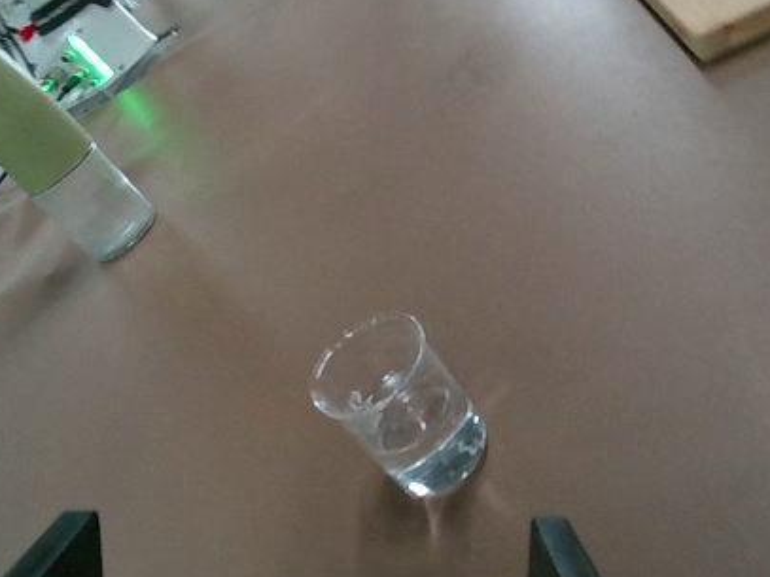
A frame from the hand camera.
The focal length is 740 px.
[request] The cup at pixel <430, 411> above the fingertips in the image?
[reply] Yes.
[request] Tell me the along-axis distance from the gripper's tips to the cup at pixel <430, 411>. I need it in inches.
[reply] Roughly 4.2 in.
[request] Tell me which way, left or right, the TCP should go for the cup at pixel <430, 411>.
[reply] Right!
